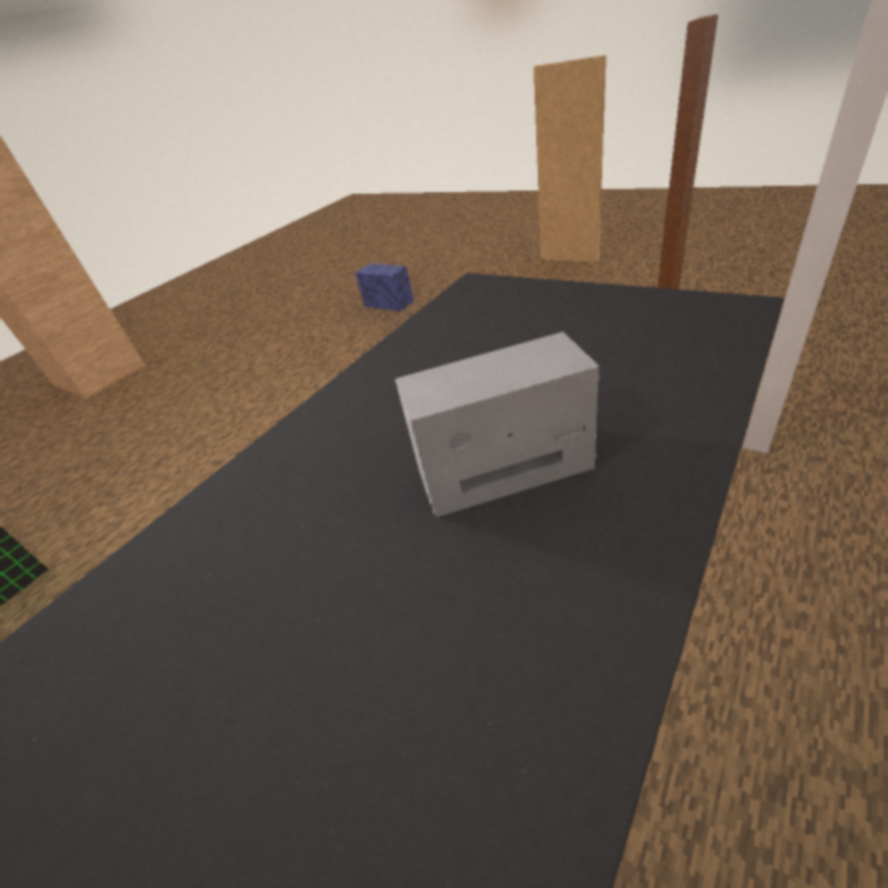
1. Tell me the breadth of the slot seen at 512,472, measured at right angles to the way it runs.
20 millimetres
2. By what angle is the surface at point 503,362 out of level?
0 degrees
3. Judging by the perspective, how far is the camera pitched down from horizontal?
39 degrees
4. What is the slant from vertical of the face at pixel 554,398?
0 degrees
